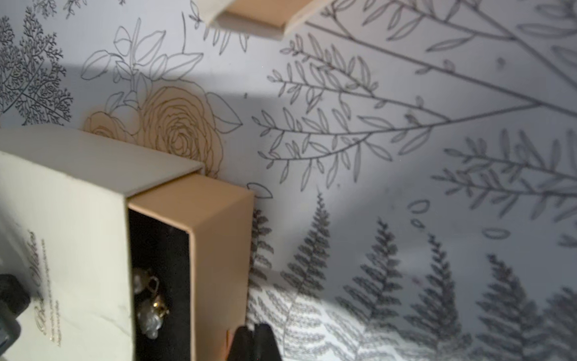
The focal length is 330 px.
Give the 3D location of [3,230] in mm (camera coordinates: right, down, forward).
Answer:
(-103, 17, 110)

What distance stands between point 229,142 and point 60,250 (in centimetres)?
6.2

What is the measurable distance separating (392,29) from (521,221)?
51 millimetres

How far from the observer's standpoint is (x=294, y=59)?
0.093m

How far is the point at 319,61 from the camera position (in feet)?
0.296

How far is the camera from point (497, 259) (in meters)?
0.087

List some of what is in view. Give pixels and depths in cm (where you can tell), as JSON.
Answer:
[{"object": "earrings", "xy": [150, 307]}, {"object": "jewelry box", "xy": [47, 225], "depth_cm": 9.8}]

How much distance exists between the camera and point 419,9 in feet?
0.259

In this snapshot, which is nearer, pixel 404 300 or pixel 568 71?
pixel 568 71

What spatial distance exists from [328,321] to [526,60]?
0.082 metres

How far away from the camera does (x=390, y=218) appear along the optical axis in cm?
9.4

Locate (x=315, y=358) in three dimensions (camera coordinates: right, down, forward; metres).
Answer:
(0.008, 0.054, 0.115)

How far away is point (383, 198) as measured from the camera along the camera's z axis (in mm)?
93

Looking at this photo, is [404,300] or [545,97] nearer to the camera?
[545,97]

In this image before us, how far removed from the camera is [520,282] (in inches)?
3.41

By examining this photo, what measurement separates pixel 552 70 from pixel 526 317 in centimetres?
5.3

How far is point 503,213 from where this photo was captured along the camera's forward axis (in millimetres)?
84
